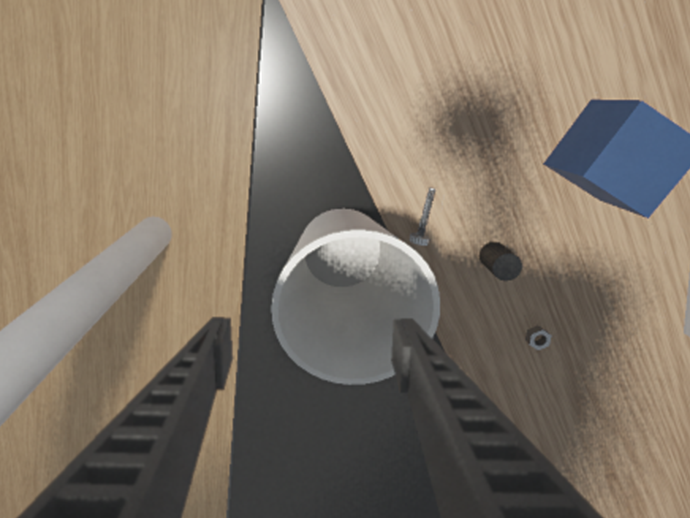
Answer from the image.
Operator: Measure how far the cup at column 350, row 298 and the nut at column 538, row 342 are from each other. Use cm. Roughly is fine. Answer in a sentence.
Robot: Measured point to point, the cup at column 350, row 298 and the nut at column 538, row 342 are 13 centimeters apart.
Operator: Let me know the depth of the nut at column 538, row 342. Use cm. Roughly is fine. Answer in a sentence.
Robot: From the viewpoint of this photo, the nut at column 538, row 342 is 33 centimeters away.
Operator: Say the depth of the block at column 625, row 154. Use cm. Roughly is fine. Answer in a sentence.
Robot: The block at column 625, row 154 has a depth from the camera of 25 centimeters.
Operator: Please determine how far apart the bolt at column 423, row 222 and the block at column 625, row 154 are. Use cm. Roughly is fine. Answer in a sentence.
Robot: The actual distance between the bolt at column 423, row 222 and the block at column 625, row 154 is close to 11 centimeters.
